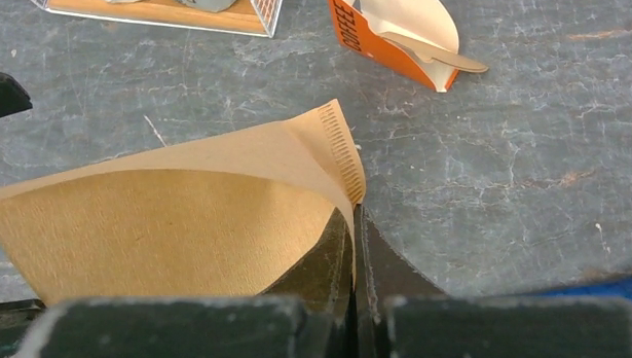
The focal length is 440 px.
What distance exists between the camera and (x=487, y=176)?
46.3 cm

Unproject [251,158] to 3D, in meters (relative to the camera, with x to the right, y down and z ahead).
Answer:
(-0.020, -0.006, 0.140)

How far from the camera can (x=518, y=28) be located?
49.3 cm

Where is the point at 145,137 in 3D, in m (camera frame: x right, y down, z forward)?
(-0.196, -0.049, 0.535)

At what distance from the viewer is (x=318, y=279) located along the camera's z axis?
8.8cm

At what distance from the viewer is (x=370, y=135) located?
494 millimetres

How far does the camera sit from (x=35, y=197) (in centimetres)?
12.1

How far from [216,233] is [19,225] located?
0.05 meters

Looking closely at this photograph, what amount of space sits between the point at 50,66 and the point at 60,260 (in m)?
0.55

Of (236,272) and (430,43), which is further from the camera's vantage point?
(430,43)

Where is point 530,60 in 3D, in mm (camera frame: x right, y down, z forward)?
(248, -137, 483)

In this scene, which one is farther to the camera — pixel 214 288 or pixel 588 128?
pixel 588 128

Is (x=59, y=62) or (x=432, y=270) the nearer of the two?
(x=432, y=270)

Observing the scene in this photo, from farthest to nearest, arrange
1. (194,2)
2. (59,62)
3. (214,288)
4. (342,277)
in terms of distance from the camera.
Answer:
1. (59,62)
2. (194,2)
3. (214,288)
4. (342,277)

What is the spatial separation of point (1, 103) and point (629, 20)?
590 millimetres

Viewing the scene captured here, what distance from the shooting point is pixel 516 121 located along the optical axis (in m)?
0.47

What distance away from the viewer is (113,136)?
0.54 m

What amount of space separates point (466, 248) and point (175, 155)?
0.38m

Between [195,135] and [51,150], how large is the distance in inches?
6.85

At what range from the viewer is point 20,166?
552 mm

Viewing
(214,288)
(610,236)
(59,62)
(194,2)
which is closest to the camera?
(214,288)

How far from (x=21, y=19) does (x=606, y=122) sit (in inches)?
28.64

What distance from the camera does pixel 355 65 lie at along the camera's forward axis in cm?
51.4
